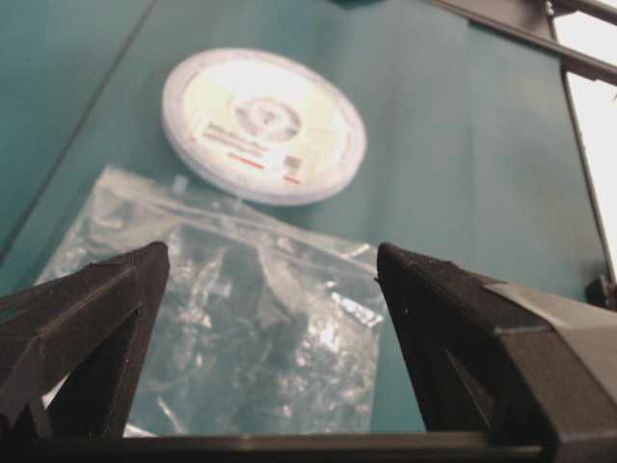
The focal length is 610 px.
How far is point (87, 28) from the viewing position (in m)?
0.580

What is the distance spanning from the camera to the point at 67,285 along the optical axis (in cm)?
11.1

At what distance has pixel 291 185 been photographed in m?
0.520

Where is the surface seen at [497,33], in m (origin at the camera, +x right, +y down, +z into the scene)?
(0.263, -0.255, 0.804)

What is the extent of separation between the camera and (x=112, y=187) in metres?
0.474

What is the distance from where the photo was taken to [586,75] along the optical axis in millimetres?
807

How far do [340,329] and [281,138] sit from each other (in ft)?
0.625

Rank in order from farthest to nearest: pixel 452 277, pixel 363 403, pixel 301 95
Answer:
pixel 301 95, pixel 363 403, pixel 452 277

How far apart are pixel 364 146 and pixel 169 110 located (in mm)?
181

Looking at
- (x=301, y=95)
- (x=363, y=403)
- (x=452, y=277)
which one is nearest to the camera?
(x=452, y=277)

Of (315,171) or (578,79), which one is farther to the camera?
(578,79)

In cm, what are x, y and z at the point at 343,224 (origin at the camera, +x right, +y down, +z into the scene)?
(3.9, -0.3, 51.9)

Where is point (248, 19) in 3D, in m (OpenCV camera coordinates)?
(-0.053, -0.224, 0.661)

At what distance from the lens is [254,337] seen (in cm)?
42.8

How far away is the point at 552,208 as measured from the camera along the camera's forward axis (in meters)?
0.613

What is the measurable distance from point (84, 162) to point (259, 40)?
25.3 cm

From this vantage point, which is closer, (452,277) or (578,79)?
(452,277)

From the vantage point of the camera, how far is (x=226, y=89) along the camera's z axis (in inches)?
22.44

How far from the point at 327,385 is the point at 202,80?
30.5 cm

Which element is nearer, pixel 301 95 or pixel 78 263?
pixel 78 263

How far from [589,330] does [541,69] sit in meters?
0.769

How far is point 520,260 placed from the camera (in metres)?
0.553

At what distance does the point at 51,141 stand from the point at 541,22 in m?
0.690
